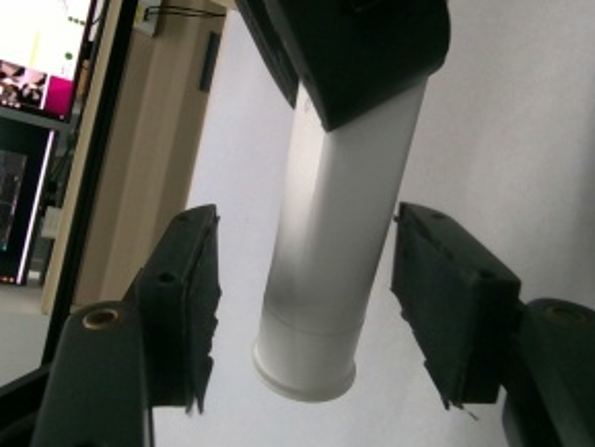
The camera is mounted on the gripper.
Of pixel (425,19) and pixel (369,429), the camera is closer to pixel (425,19).
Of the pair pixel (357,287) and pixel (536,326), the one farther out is pixel (357,287).
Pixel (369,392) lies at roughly 177 millimetres from the camera.
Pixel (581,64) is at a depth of 128 millimetres.
